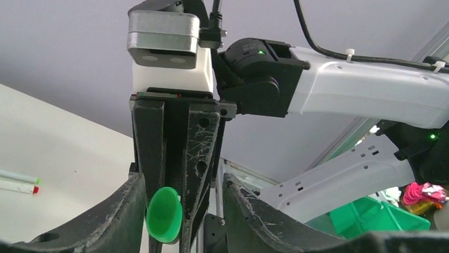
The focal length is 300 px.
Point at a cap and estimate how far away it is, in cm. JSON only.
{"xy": [164, 218], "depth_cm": 16.9}
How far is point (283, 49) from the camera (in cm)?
29.7
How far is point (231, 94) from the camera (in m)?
0.271
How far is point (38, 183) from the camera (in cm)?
48.0
